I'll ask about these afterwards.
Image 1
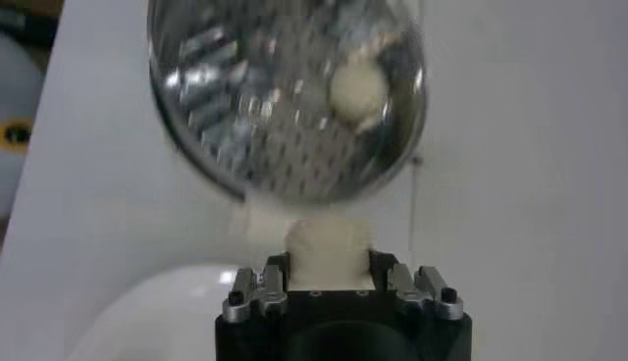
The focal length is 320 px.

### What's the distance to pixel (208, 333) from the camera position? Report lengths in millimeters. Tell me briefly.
The picture puts pixel (208, 333) at a depth of 445 millimetres.

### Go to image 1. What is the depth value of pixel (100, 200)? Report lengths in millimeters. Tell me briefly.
Measured from the camera, pixel (100, 200) is 418 millimetres away.

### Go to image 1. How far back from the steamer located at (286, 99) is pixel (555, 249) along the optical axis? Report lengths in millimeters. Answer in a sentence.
Taking the steamer located at (286, 99) as the reference, pixel (555, 249) is farther away by 387 millimetres.

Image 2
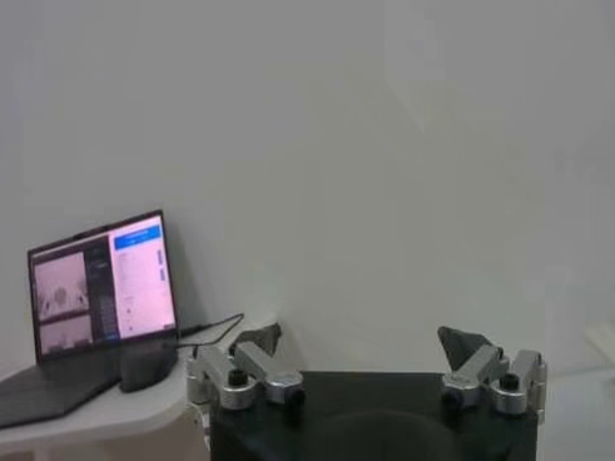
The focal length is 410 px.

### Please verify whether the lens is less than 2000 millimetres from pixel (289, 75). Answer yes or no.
yes

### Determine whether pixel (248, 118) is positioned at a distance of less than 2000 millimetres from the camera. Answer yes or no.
yes

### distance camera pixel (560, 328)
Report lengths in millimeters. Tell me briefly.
From the lens, pixel (560, 328) is about 627 millimetres away.

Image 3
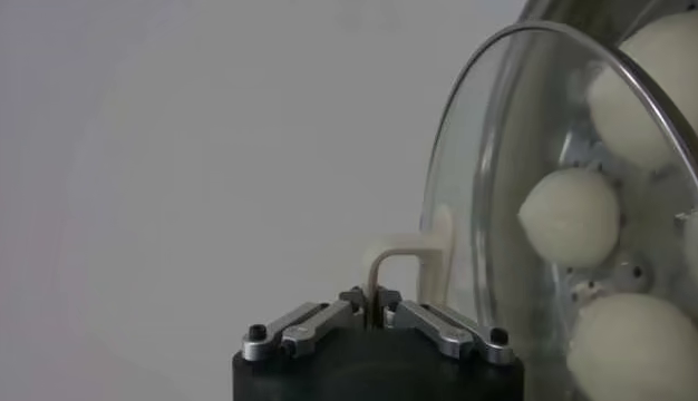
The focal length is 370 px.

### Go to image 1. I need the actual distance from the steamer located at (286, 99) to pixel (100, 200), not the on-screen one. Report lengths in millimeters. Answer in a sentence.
The distance of the steamer located at (286, 99) from pixel (100, 200) is about 277 millimetres.

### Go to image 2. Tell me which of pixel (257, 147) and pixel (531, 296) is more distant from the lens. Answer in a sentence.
From the camera's viewpoint, the farther of pixel (257, 147) and pixel (531, 296) is pixel (257, 147).

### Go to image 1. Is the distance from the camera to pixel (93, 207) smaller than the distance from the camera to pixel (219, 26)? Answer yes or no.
no

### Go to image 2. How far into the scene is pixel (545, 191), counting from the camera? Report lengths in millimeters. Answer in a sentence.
The distance between the camera and pixel (545, 191) comes out to 611 millimetres.

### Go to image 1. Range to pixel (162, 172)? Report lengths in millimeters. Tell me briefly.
Measured from the camera, pixel (162, 172) is 453 millimetres away.

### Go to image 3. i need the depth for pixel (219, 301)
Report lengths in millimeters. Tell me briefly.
Looking through the camera, pixel (219, 301) is about 547 millimetres away.

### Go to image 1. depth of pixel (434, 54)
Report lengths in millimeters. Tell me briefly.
In camera coordinates, pixel (434, 54) has a depth of 671 millimetres.

